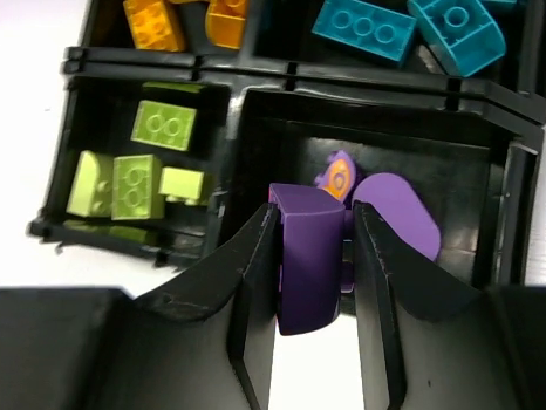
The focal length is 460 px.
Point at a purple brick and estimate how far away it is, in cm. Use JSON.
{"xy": [309, 273], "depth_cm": 12.1}
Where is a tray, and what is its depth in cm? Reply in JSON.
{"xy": [297, 79], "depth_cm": 26.0}
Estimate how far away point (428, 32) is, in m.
0.295
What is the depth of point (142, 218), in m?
0.340
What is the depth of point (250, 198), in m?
0.290
